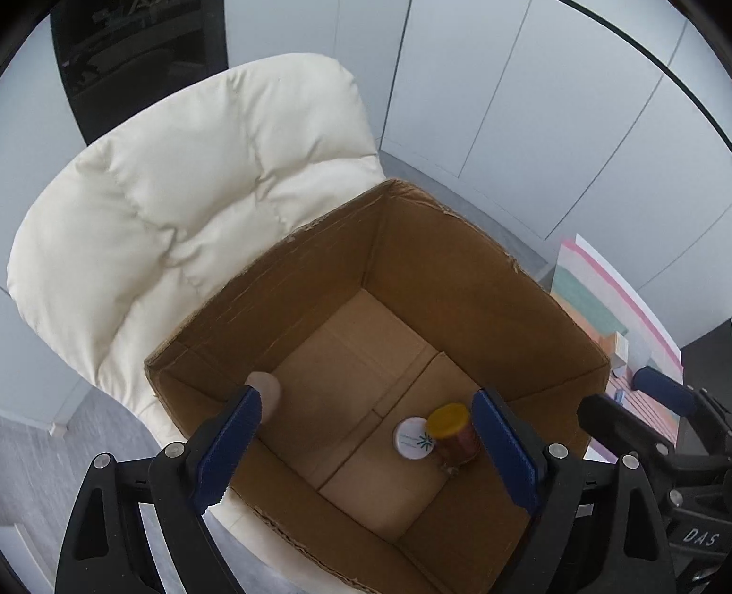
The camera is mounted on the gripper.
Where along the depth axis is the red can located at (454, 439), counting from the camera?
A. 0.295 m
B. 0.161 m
A

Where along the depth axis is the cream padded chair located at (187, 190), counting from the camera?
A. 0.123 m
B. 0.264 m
B

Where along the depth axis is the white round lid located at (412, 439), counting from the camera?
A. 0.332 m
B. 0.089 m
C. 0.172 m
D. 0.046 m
A

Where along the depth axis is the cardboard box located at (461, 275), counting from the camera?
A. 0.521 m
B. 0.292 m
B

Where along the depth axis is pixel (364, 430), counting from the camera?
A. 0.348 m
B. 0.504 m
A

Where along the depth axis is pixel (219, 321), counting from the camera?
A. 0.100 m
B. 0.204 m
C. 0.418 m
B

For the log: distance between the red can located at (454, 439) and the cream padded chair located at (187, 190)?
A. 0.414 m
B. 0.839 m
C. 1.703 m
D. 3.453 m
A

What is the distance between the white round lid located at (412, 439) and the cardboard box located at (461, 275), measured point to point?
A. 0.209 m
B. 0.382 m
A

